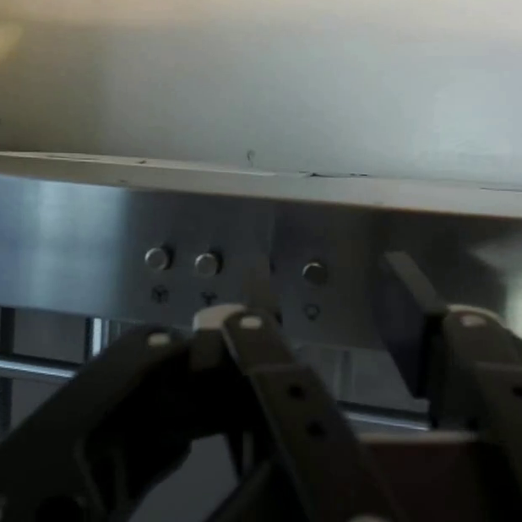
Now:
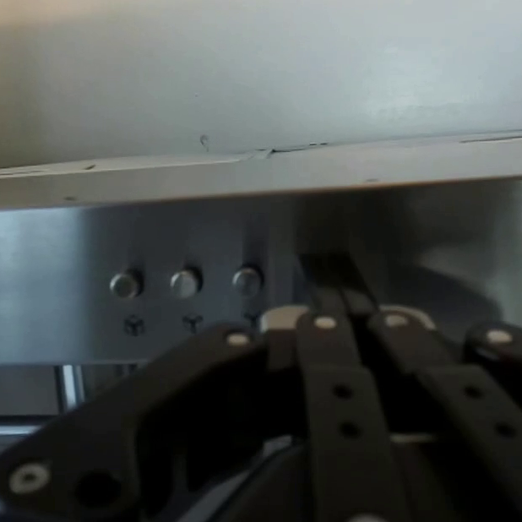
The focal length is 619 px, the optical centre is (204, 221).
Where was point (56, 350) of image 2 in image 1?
[88, 304]
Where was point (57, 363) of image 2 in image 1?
[88, 315]
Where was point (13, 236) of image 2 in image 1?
[71, 203]
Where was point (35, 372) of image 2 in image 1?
[67, 322]
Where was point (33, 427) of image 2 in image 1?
[59, 370]
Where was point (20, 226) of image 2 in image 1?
[78, 196]
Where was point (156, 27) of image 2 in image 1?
[222, 44]
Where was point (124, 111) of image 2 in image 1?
[180, 117]
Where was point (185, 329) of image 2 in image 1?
[199, 303]
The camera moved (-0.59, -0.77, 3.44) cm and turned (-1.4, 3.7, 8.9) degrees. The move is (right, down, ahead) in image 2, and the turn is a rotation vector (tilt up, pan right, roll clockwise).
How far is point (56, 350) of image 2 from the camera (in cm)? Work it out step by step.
In image 1: (88, 304)
Lens distortion: small
Corrected for the turn = (88, 304) rotated by (1.4, -3.7, -8.9) degrees = (60, 310)
Shift in y = 310 - 350 = -40 px
Pixels from centre = 310 - 221 = 89 px
Depth = (focal length · move down - pixels from centre · move ahead) / shift = (619 · (-0.77) - 89 · 3.44) / (-40) = (-476.63 - 306.16) / (-40) = -782.79 / (-40) = 19.6 cm
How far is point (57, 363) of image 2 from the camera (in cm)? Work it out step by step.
In image 1: (88, 315)
Lens distortion: small
Corrected for the turn = (88, 315) rotated by (1.4, -3.7, -8.9) degrees = (62, 321)
Shift in y = 321 - 363 = -42 px
Pixels from centre = 321 - 221 = 100 px
Depth = (focal length · move down - pixels from centre · move ahead) / shift = (619 · (-0.77) - 100 · 3.44) / (-42) = (-476.63 - 344) / (-42) = -820.63 / (-42) = 19.5 cm
